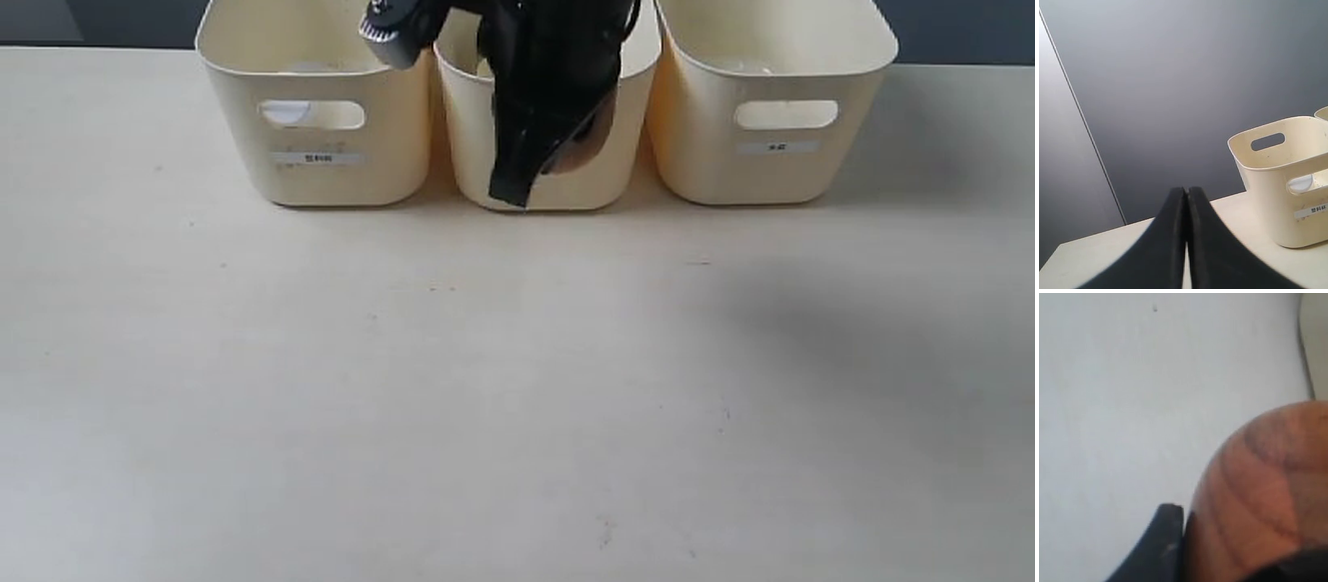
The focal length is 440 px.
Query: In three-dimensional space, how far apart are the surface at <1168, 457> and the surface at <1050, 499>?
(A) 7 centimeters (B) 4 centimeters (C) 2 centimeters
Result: A
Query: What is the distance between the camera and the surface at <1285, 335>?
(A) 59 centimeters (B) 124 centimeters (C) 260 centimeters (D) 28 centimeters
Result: D
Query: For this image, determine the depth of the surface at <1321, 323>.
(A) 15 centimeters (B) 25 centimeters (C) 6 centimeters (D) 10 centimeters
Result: B
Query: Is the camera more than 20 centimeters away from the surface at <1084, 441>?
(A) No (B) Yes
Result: B
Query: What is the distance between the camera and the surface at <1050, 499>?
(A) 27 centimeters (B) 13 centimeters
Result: A
